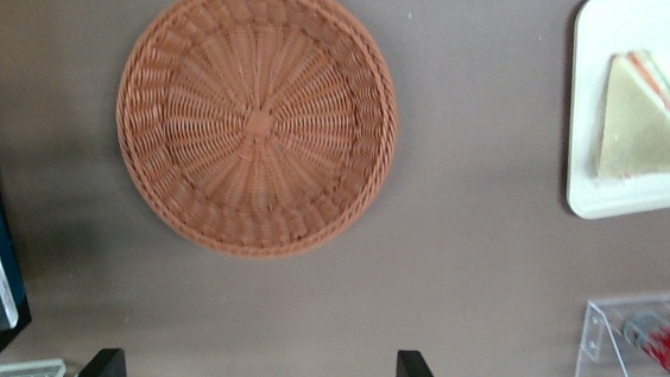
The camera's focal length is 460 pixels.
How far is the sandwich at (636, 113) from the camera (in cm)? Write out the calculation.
Physical span ≈ 14.8 cm
Opposite edges: (636, 51), (636, 175)
Span in pixels = 175 - 51 = 124 px
Depth = focal length × physical span / span in pixels = 460 × 14.8 / 124 = 54.9 cm
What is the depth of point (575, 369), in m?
0.67
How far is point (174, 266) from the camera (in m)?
0.59
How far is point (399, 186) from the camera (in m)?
0.57
